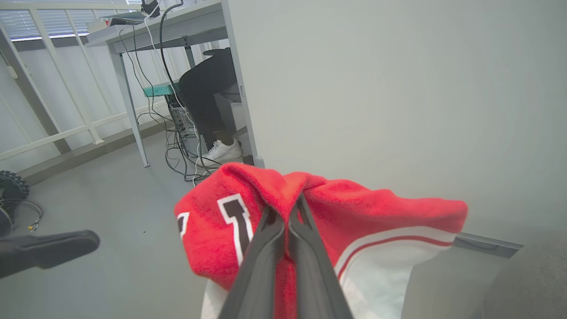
| point-to-point distance the desk near x=177, y=26–the red cloth near x=363, y=208 | 109 centimeters |
| depth diff the surface at x=77, y=164 - the red cloth near x=363, y=208 | 167 centimeters |
| nearer of the desk near x=177, y=26 and the surface at x=119, y=215 | the desk near x=177, y=26 |
| estimated depth of the surface at x=407, y=114 | 56 centimeters |
| distance the surface at x=407, y=114 to the surface at x=119, y=215 | 130 centimeters |
| camera proximity the surface at x=402, y=15 vs the surface at x=49, y=55 | the surface at x=402, y=15 |
| the surface at x=81, y=219 distance to camera | 108 centimeters |
| range the surface at x=49, y=55 to the surface at x=402, y=15 | 247 centimeters |
